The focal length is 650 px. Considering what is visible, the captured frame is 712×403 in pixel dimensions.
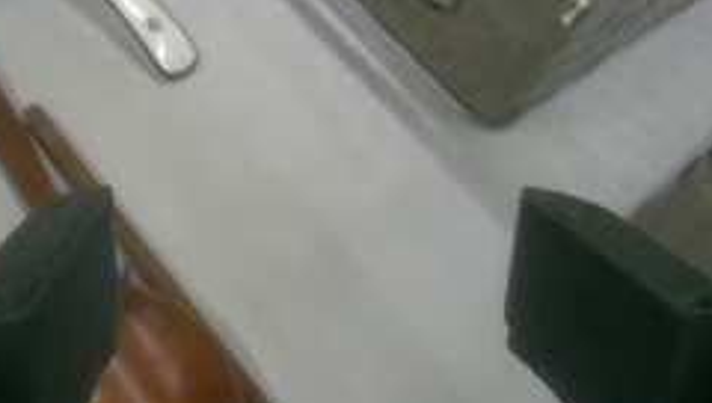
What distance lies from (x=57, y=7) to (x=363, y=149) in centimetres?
13.7

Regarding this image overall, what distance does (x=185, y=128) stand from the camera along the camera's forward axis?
0.752ft

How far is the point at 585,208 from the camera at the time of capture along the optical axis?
0.096m

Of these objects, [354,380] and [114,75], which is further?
[114,75]

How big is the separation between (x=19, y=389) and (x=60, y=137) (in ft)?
0.571

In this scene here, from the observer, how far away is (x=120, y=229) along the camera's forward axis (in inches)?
8.12

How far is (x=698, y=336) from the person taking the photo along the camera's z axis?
0.073 meters

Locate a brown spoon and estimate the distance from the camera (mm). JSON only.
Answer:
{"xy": [167, 398], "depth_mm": 163}

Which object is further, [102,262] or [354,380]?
[354,380]

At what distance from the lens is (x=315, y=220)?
221 mm

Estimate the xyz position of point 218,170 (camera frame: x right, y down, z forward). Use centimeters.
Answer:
(-4.9, -1.1, 22.4)

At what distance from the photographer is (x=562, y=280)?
9.1cm

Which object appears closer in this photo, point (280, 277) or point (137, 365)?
point (137, 365)

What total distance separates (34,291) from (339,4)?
0.727 feet

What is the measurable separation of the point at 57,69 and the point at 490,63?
15.9 centimetres

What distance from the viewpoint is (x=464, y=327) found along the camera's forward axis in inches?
8.37

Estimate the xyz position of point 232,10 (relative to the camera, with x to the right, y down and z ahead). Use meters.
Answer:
(-0.051, -0.078, 0.257)

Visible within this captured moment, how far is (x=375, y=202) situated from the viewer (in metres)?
0.228
